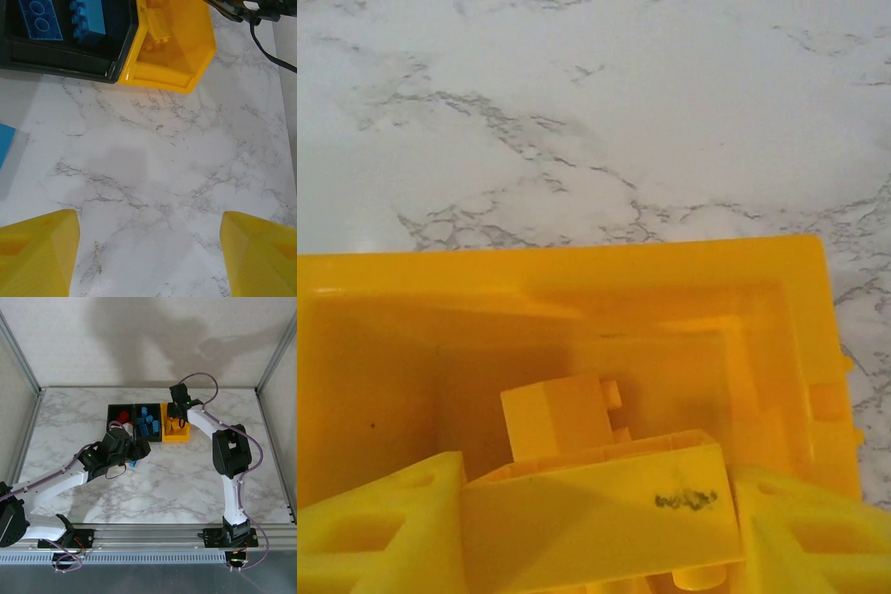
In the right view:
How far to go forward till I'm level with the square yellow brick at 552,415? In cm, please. roughly 4.4 centimetres
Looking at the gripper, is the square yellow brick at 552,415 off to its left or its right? left
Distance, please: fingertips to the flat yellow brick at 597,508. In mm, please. roughly 14 millimetres
